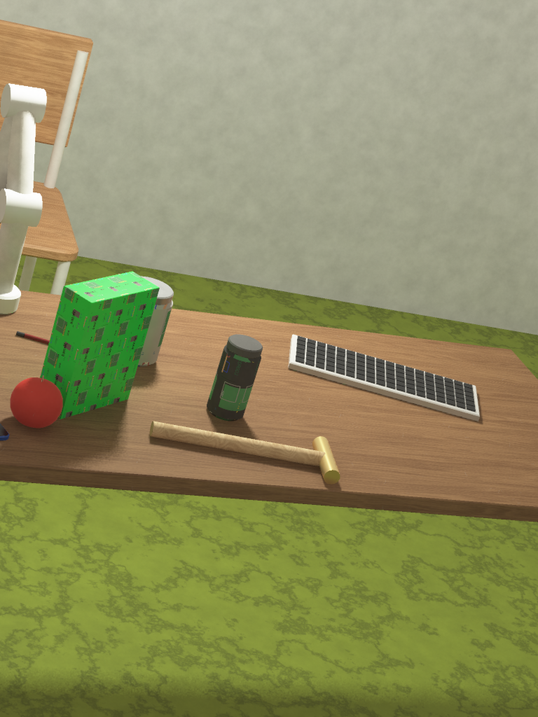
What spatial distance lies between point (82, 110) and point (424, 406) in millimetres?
2259

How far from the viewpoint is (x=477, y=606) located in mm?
4313

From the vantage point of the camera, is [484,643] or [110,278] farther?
[484,643]

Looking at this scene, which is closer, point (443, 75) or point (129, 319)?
point (129, 319)

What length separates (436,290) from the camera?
229.57 inches

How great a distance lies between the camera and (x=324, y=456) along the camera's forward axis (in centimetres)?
300.3

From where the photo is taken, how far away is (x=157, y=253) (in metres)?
5.558

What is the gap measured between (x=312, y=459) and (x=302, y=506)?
1.521 meters

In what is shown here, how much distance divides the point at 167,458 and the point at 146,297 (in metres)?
0.258

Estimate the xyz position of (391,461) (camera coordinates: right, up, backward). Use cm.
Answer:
(20.6, -17.2, -311.2)

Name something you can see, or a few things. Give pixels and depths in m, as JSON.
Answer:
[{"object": "keyboard", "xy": [383, 377], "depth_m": 3.369}, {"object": "box", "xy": [99, 340], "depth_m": 2.893}]

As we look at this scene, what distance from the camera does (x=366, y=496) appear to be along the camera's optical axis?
2984 millimetres

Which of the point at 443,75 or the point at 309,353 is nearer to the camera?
the point at 309,353

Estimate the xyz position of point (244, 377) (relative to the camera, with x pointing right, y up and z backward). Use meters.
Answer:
(-0.041, -0.030, -3.034)

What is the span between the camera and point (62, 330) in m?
2.876

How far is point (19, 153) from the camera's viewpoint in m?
3.139

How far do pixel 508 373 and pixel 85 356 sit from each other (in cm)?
103.7

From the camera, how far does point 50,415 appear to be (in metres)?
2.833
